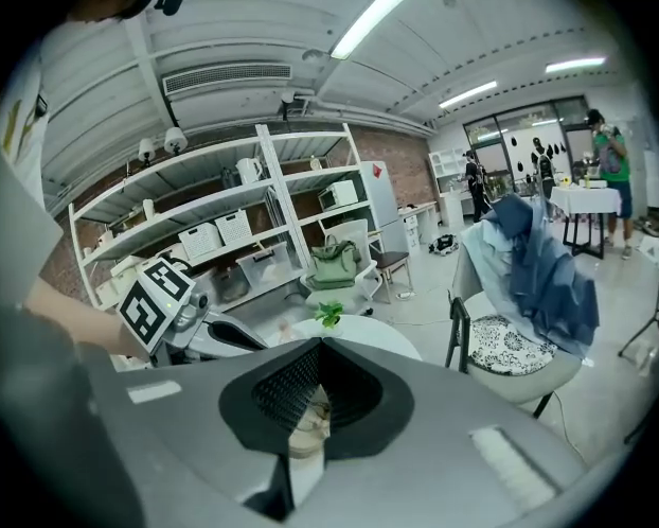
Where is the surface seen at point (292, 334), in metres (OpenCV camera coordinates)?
(-0.088, 0.172, 0.368)

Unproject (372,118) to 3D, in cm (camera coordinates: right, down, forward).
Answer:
(75.1, -249.6, 213.1)

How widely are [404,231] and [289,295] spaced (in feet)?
6.055

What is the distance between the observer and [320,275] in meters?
1.270

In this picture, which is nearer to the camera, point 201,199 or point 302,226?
point 201,199

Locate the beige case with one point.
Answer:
(303,421)

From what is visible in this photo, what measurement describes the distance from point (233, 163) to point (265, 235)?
3.119 feet

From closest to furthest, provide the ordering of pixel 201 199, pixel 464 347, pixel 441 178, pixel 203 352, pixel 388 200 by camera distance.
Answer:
pixel 203 352, pixel 464 347, pixel 201 199, pixel 388 200, pixel 441 178

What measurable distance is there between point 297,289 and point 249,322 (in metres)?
0.724

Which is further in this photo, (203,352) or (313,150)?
(313,150)

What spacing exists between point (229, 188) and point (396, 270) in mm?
2123

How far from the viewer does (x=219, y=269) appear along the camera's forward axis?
4.939 ft

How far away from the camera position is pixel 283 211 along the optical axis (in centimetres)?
129.9

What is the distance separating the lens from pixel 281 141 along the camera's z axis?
4.138 feet

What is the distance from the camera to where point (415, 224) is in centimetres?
230.6

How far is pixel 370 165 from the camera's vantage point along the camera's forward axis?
1749mm

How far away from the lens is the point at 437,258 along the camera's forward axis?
204.6cm

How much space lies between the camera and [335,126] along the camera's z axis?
2.107 m
